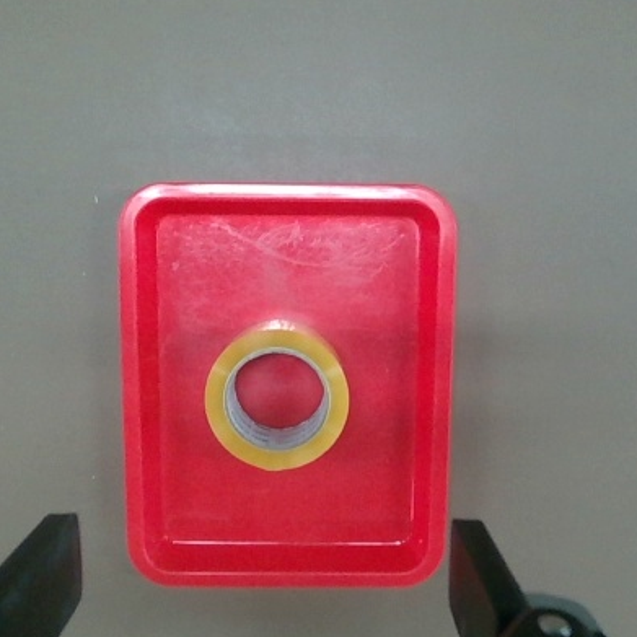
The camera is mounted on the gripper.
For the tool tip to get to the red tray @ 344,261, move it 4.0 centimeters to the right, 5.3 centimeters up and 36.7 centimeters forward.
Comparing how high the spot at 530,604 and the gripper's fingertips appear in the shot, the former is lower.
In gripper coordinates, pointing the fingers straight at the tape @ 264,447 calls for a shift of 2.4 centimeters to the left and 9.1 centimeters down.
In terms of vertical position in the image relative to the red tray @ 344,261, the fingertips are further down.
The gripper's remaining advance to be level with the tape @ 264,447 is 32.3 centimeters.
